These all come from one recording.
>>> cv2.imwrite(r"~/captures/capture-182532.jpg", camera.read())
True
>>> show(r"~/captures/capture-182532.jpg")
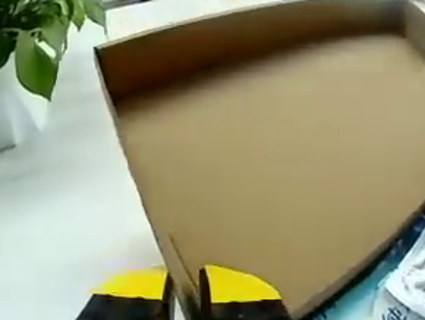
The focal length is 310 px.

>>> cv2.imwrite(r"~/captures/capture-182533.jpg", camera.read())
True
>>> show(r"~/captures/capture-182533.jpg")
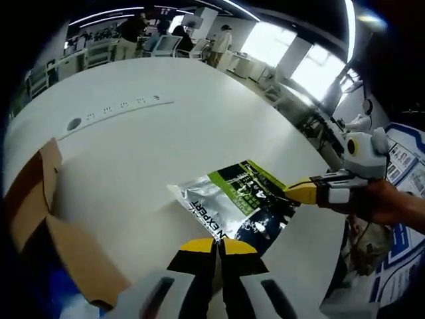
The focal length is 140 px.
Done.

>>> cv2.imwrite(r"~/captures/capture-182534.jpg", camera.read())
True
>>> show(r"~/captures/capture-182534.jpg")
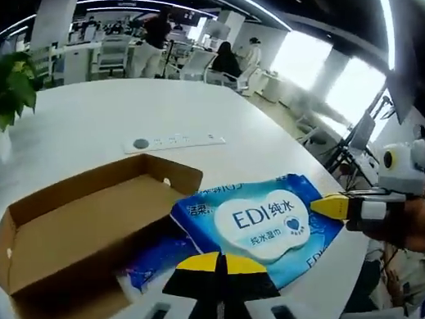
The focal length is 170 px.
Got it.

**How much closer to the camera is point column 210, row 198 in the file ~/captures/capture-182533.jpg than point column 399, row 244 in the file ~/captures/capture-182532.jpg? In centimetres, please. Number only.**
4.6

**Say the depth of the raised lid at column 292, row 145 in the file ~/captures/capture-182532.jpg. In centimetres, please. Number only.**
19.1

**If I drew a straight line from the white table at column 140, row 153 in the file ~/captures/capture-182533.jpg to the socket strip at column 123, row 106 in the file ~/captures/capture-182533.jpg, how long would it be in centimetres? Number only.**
15.2

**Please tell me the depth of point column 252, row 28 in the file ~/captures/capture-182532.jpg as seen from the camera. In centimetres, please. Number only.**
21.1

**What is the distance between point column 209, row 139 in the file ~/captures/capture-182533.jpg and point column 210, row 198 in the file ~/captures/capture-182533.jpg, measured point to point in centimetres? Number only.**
14.7

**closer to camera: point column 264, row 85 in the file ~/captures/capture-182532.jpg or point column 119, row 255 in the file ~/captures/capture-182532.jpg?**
point column 264, row 85 in the file ~/captures/capture-182532.jpg

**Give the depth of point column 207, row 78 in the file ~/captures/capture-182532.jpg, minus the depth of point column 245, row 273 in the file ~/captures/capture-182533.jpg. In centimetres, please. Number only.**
15.0

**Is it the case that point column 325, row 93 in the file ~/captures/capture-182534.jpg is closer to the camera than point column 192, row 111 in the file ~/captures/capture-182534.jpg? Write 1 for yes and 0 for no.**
0

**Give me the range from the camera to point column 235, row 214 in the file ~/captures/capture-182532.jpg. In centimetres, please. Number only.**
16.6

